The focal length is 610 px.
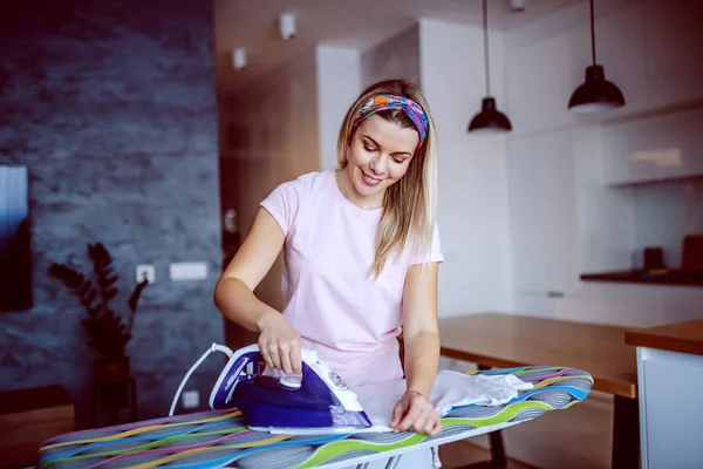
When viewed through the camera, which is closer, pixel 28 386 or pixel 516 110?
pixel 28 386

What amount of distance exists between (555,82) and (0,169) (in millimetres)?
3470

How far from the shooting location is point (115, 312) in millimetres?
3232

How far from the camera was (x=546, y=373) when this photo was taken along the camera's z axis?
1373 mm

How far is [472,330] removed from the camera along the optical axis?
8.95 ft

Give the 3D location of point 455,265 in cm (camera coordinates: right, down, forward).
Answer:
(77, 23, 454)

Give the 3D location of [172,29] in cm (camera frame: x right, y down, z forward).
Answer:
(-100, -114, 341)

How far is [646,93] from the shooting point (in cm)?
370

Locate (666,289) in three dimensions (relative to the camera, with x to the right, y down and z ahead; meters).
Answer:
(1.84, 0.32, 3.57)

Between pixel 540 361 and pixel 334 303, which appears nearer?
pixel 334 303

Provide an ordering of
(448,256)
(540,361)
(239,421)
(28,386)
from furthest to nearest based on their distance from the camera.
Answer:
(448,256) > (28,386) > (540,361) > (239,421)

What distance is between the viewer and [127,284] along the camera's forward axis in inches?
129

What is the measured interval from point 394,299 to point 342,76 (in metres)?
4.06

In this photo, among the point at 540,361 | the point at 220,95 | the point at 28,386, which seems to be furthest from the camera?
the point at 220,95

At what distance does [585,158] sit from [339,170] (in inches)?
128

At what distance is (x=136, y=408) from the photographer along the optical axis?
310cm

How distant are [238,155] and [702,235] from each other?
15.2ft

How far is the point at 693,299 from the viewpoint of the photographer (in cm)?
342

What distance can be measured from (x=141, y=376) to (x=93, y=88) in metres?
1.56

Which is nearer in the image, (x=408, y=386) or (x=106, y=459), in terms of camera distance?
(x=106, y=459)

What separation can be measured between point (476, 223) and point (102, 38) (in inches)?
112

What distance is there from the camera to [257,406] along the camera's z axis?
104 cm

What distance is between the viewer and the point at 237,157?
269 inches
